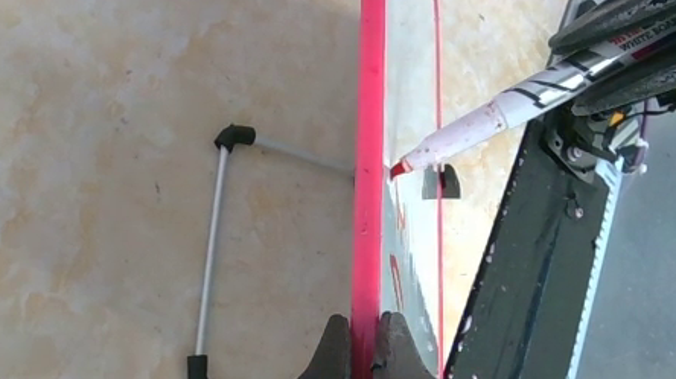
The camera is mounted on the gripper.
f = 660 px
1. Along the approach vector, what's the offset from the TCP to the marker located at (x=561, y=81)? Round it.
6 cm
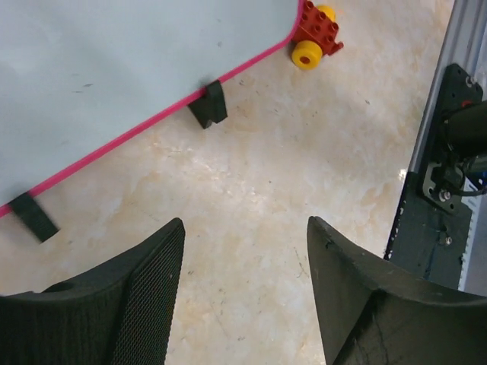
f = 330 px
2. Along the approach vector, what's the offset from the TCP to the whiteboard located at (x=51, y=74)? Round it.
7 cm
